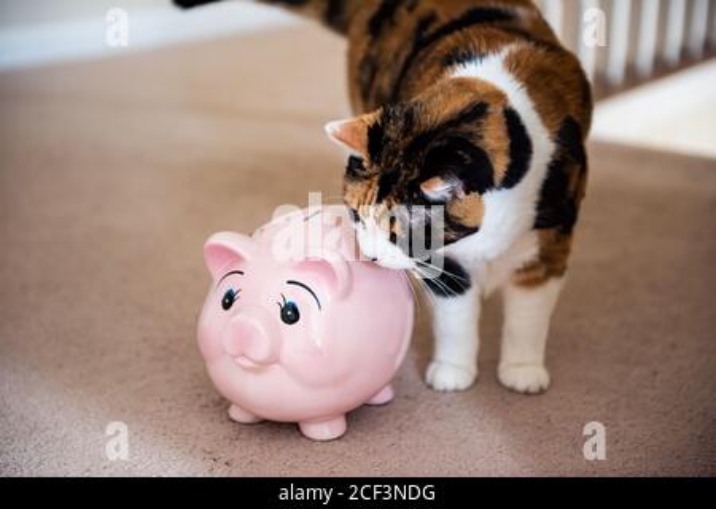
From where this photo was taken, how far away is the pink piggy bank @ [303, 323], in cm?
Answer:
110.3 cm.
Give the 3D distance separating the spot at [389, 328] and the pink piggy bank @ [303, 323]. Give it in cm.
Answer:
7.9 cm.
Give me the range from the camera to the spot at [389, 328]. Give it in cm.
Answer:
113.6 cm.
Camera-to-spot at [202, 407] range, in cm?
Answer:
120.8 cm.
From where the camera stands, is the spot at [669, 285] or the spot at [537, 170] closer?
Answer:
The spot at [537, 170].
